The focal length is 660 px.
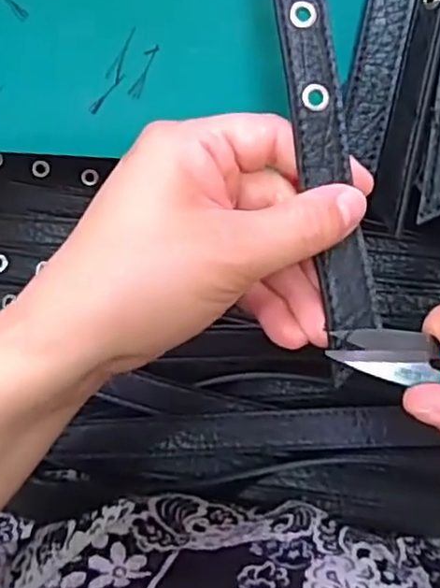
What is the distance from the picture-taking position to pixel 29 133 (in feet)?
0.912

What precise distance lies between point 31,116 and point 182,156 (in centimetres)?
10.1

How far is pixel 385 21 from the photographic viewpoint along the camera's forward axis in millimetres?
258

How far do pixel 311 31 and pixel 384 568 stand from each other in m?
0.195

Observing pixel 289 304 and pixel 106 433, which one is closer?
pixel 289 304

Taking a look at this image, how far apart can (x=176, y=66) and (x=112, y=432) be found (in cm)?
18.9

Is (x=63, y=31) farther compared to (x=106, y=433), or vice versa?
(x=106, y=433)

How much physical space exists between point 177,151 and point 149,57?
0.264ft

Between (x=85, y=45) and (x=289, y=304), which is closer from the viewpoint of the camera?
(x=289, y=304)

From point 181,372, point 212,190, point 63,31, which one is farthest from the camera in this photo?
point 181,372

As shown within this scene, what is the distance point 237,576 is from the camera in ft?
0.838

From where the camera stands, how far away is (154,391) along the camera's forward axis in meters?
0.346

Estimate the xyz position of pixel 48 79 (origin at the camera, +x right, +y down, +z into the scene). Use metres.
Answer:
(-0.074, -0.092, 0.271)

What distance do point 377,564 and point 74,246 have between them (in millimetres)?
161

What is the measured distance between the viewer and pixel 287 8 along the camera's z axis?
8.67 inches

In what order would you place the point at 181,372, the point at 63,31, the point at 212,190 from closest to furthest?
the point at 212,190 → the point at 63,31 → the point at 181,372

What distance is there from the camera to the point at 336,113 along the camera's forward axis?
0.227 m

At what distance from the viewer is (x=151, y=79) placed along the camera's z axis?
0.886 feet

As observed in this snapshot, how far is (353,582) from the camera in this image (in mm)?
254

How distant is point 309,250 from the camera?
0.212m

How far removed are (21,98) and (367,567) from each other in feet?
0.749

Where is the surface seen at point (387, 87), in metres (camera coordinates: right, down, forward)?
(0.070, -0.086, 0.265)

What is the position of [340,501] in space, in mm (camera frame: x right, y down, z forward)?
(59, 99, 351)
